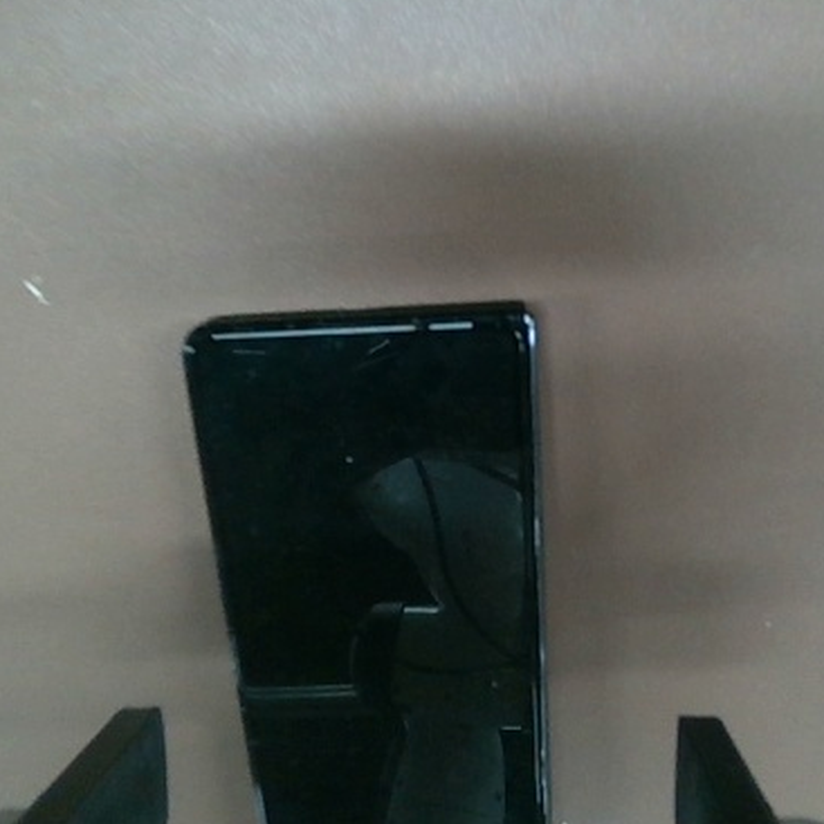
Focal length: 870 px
axial distance tip to the phone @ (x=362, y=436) = 0.022 m.
end effector lateral offset to the phone = 0.014 m to the left.
the phone vertical offset from gripper line, gripper frame = 0.054 m up.
